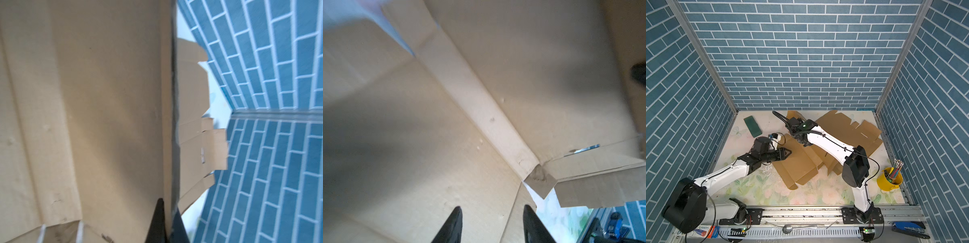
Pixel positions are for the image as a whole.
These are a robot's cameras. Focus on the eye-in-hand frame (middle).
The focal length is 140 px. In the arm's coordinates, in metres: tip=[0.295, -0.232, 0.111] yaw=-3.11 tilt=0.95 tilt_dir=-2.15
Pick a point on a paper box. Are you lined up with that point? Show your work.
Paper box: pixel (449, 126)
Spot straight below the gripper: (436, 193)
Offset right in the image ≈ 0.011 m
Offset up in the image ≈ 0.088 m
Image right, in the arm's axes = (cos(yaw), sin(yaw)) = (cos(-3.11), sin(-3.11)) = (-1.000, -0.032)
Image up, in the arm's axes = (-sin(yaw), cos(yaw)) = (0.032, -1.000)
Move = offset right × image right + offset up × image up = 0.011 × (-1.000, -0.032) + 0.088 × (0.032, -1.000) = (-0.008, -0.088) m
Target = tip + move = (0.295, -0.232) + (-0.008, -0.088) = (0.287, -0.320) m
Length of the move = √((-0.008)² + (-0.088)²) = 0.088 m
Lined up (within 0.02 m)? 0.088 ≥ 0.02, so no
